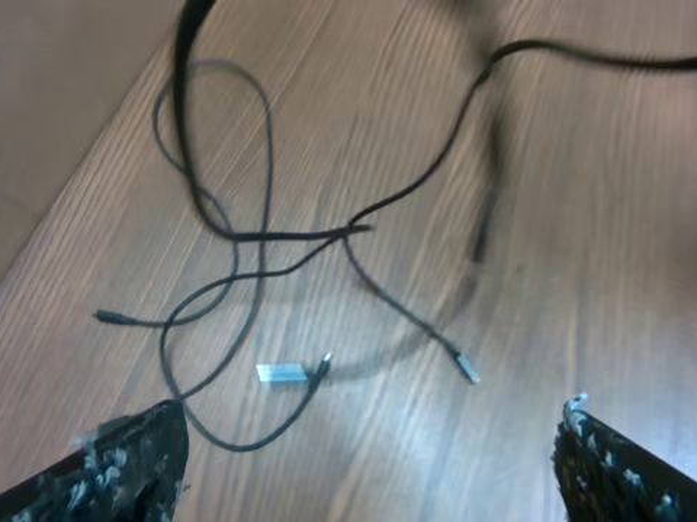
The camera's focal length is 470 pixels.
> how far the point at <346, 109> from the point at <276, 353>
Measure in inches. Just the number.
11.2
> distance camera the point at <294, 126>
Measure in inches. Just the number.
21.2
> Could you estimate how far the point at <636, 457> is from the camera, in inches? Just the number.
2.7
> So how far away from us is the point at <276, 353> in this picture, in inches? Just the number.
17.7
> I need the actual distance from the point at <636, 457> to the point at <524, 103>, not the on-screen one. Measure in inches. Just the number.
21.5
